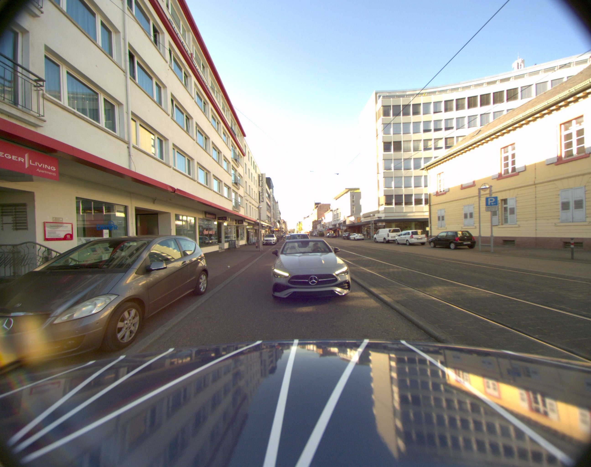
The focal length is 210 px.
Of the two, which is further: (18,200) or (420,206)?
(420,206)

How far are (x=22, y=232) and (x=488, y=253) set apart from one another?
21.1 metres

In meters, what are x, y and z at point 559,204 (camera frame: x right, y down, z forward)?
(16.17, -1.91, 12.77)

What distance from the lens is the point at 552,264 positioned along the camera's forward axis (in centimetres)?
930

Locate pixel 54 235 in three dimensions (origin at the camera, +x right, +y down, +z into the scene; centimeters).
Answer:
(-661, -1, 566)

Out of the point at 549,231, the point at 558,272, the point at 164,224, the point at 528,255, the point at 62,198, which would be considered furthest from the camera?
the point at 549,231

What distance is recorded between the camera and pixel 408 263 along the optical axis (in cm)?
977

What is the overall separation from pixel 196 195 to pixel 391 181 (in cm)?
3387

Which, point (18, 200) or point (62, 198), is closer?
point (18, 200)

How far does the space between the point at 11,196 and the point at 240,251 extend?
50.8 feet

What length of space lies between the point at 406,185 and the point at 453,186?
1711cm

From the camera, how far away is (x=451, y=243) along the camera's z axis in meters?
16.3

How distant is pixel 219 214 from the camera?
17.3 meters

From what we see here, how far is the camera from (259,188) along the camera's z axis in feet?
144

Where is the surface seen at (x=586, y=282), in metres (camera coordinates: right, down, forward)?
(8.68, 1.39, 6.21)

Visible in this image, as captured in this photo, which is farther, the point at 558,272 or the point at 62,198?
the point at 558,272

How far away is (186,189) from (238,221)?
11.5m

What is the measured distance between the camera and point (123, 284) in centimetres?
304

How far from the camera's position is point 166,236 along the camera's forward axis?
11185 millimetres

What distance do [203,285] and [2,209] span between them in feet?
17.1

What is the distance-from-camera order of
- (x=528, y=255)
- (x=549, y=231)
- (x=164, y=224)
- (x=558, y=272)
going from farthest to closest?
(x=549, y=231), (x=528, y=255), (x=164, y=224), (x=558, y=272)

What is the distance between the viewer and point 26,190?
5.10 meters

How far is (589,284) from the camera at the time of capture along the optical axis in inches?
218
